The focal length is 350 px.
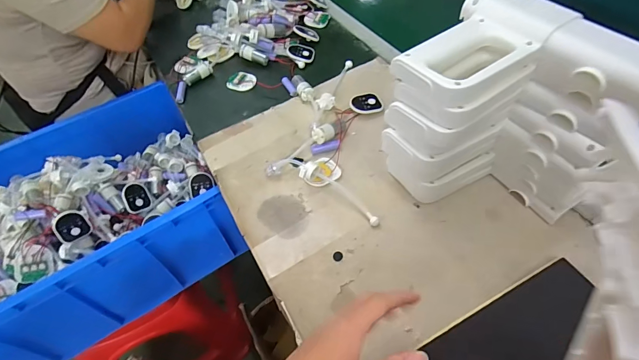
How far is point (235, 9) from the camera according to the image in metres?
0.832

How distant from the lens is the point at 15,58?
0.750 meters

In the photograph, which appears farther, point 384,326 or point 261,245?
point 261,245

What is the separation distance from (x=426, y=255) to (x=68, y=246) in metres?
0.588

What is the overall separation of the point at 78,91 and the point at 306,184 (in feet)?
2.229

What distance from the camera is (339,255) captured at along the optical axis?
0.485m

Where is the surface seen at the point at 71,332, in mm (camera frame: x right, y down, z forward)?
(-471, 290, 671)

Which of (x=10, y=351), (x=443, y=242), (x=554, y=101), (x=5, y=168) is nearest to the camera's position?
(x=554, y=101)

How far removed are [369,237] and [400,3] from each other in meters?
0.702

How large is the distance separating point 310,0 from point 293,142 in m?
0.450

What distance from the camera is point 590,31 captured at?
34.0cm

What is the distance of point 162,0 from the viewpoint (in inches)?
37.46

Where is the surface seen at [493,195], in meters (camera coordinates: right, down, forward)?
(0.256, 0.022, 0.522)

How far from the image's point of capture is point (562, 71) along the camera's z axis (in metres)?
0.359

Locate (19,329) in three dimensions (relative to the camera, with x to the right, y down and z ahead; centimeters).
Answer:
(-49.5, 24.6, 58.2)

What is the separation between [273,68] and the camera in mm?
757

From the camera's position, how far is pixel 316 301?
0.451m

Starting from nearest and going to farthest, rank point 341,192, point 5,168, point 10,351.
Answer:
point 341,192 → point 10,351 → point 5,168

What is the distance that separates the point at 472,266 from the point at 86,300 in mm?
660

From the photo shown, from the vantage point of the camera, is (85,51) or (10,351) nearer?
(10,351)

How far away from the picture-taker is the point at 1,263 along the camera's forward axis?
60.2cm

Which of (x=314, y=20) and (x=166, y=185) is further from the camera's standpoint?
(x=314, y=20)

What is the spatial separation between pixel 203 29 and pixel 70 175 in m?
0.393
